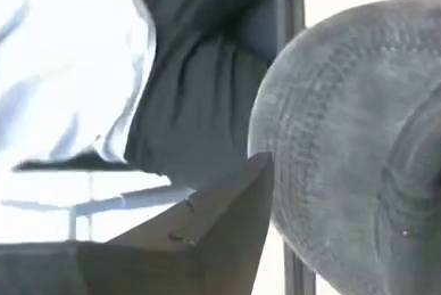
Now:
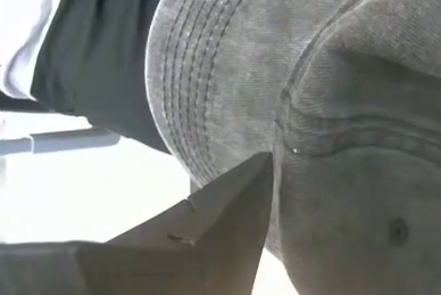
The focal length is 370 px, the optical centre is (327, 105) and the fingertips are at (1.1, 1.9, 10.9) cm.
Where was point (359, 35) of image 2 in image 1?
out of view
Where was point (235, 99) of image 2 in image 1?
[336, 176]
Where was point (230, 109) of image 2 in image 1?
[331, 185]
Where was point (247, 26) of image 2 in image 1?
[343, 109]
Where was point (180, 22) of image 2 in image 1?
[279, 106]
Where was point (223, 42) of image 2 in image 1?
[321, 124]
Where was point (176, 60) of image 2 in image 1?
[278, 140]
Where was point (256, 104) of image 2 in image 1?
[356, 181]
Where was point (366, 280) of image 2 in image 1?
out of view
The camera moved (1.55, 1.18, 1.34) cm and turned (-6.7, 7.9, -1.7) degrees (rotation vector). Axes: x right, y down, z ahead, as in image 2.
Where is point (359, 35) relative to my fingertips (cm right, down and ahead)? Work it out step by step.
Match in image 1: out of view, so can't triangulate
Estimated depth ~ 10.0 cm
Right of the camera = (x - centre x) * depth / focal length = (359 - 327) * 10.0 / 370 = 0.9 cm
Down from the camera = (y - centre y) * depth / focal length = (35 - 105) * 10.0 / 370 = -1.9 cm
Offset = (right, down, depth) - fingertips = (0.9, -1.9, 10.0) - (1.1, 1.9, 10.9) = (-0.2, -3.8, -0.9) cm
Is that point where the fingertips would close? no
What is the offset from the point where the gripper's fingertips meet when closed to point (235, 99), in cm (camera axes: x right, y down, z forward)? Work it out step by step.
Match in image 1: (336, 176)
Lens distortion: small
With the camera's turn undone = (336, 176) rotated by (6.7, -7.9, 1.7) degrees = (284, 132)
Disparity in x = 284 - 235 = 49 px
Pixels from centre = 284 - 327 = -43 px
Depth = (focal length * move right - pixels from centre * move ahead) / disparity = (370 * 1.55 - (-43) * 1.34) / 49 = (573.5 - (-57.62)) / 49 = 631.12 / 49 = 12.9 cm
Right of the camera = (x - centre x) * depth / focal length = (235 - 327) * 12.9 / 370 = -3.2 cm
Down from the camera = (y - centre y) * depth / focal length = (99 - 105) * 12.9 / 370 = -0.2 cm
Offset = (right, down, depth) - fingertips = (-3.2, -0.2, 12.9) - (1.1, 1.9, 10.9) = (-4.3, -2.1, 2.0) cm
Is that point where the fingertips would close? no
